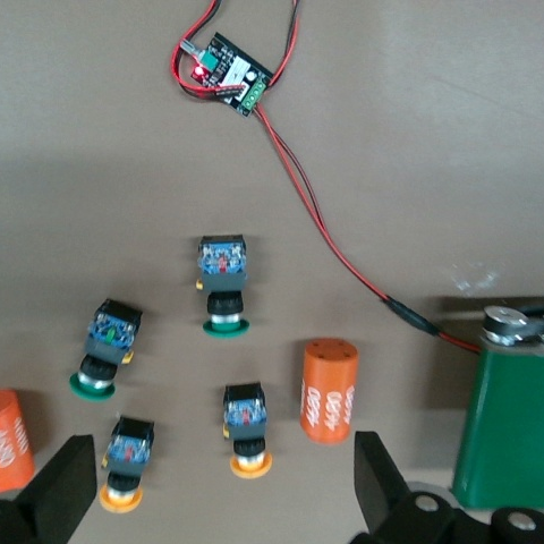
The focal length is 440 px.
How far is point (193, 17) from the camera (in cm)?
30.2
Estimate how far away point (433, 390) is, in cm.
41.2
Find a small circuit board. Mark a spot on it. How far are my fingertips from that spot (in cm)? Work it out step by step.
Where the fingertips would meet: pixel (227, 443), depth: about 16.4 cm
Small circuit board: pixel (224, 65), depth: about 30.5 cm
Forward = object depth - fingertip depth = 30.5 - 16.4 = 14.1 cm
Right of the fingertips: about -1.1 cm
Down from the fingertips: about -21.0 cm
Straight-line distance = sqrt(forward^2 + right^2 + down^2) = sqrt(14.1^2 + (-1.1)^2 + (-21.0)^2) = 25.3 cm
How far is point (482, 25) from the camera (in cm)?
31.2
